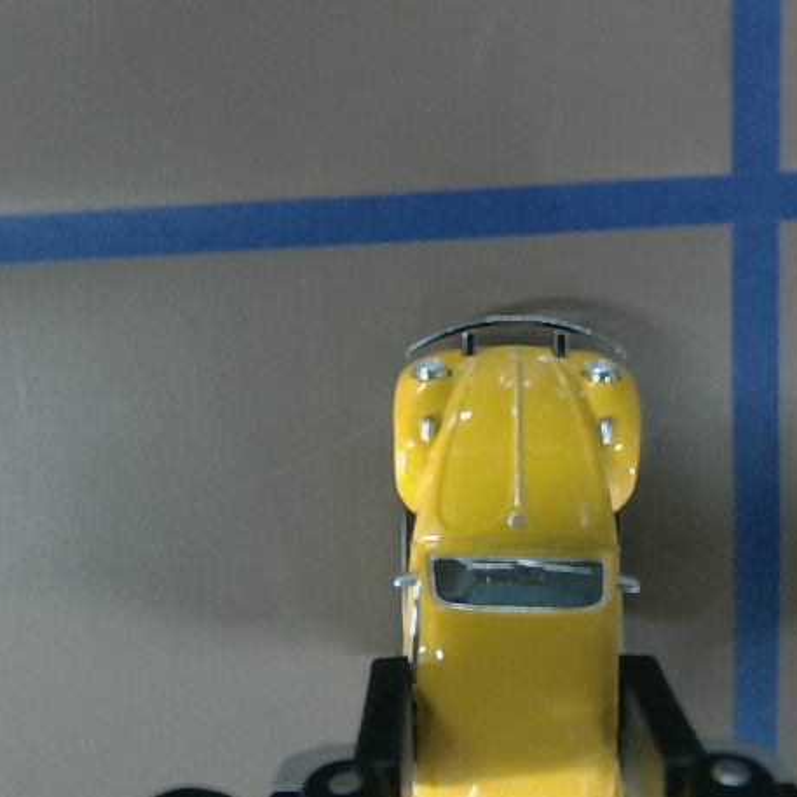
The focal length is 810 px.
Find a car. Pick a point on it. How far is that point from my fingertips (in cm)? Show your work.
Where the fingertips would meet: at (512, 711), depth ≈ 16.0 cm
Car: at (517, 576), depth ≈ 13.9 cm
Forward = object depth - fingertip depth = 13.9 - 16.0 = -2.1 cm
Right of the fingertips ≈ -0.1 cm
Down from the fingertips ≈ -3.1 cm
Total distance = sqrt(forward^2 + right^2 + down^2) = sqrt((-2.1)^2 + (-0.1)^2 + (-3.1)^2) = 3.7 cm
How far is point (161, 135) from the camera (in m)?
0.170
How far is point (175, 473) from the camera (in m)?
0.180
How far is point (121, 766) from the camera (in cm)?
19.0
